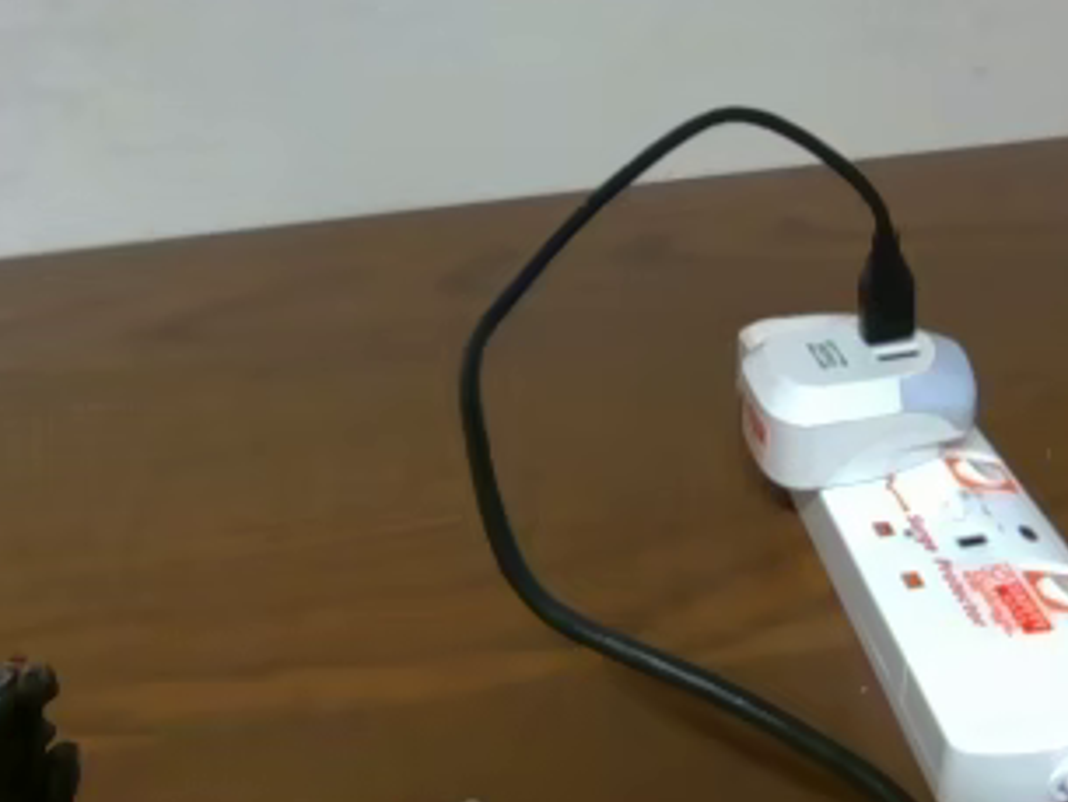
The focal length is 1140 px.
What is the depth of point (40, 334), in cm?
52.2
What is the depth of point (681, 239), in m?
0.564
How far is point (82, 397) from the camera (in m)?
0.473
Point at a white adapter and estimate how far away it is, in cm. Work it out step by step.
Position in the image: (856, 408)
Endpoints: (744, 402), (975, 402)
Span in pixels = 975 − 744 = 231 px
Real span ≈ 7.0 cm
Depth = focal length × real span ÷ span in pixels = 1140 × 7.0 ÷ 231 = 34.5 cm
